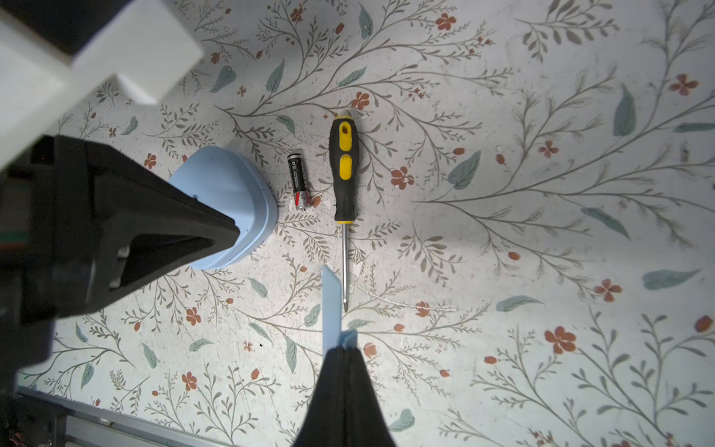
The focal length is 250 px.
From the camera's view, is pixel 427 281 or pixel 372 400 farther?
pixel 427 281

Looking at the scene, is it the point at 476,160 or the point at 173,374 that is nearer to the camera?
the point at 476,160

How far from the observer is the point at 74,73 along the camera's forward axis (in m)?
0.063

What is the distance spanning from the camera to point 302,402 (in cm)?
23.5

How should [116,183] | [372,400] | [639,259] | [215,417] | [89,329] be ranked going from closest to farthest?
[372,400] → [116,183] → [639,259] → [215,417] → [89,329]

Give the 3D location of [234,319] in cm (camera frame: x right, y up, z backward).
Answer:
(-11.4, -9.5, -25.3)

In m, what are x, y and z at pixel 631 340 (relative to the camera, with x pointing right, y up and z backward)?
(0.200, -0.080, -0.176)

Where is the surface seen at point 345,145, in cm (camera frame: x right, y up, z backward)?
(-0.1, 5.5, -20.4)

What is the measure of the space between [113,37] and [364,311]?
0.697ft

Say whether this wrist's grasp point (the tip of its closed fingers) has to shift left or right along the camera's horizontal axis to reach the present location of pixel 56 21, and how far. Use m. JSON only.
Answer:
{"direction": "left", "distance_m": 0.069}

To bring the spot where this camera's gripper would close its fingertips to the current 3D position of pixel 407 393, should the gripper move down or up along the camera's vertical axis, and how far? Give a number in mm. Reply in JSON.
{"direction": "down", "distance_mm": 88}

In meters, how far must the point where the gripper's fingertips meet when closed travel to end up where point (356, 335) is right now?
0.009

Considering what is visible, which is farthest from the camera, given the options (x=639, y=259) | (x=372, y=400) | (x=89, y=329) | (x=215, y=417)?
(x=89, y=329)

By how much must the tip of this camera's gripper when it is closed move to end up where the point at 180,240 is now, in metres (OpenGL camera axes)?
(-0.096, 0.039, -0.049)

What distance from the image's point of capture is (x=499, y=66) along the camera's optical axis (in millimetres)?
200

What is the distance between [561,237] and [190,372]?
1.187ft

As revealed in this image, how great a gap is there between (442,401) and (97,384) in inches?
15.09

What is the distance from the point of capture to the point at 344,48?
23.2 cm

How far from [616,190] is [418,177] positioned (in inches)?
5.42

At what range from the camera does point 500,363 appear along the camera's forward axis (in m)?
0.196

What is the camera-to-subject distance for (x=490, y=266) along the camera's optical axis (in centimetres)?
19.9

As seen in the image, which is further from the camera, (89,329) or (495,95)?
(89,329)

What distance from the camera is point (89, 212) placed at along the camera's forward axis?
9.2cm

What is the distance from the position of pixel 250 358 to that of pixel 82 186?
0.209m

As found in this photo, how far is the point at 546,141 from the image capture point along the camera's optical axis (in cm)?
19.1

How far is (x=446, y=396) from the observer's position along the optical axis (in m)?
0.205

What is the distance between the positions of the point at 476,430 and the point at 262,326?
0.200 metres
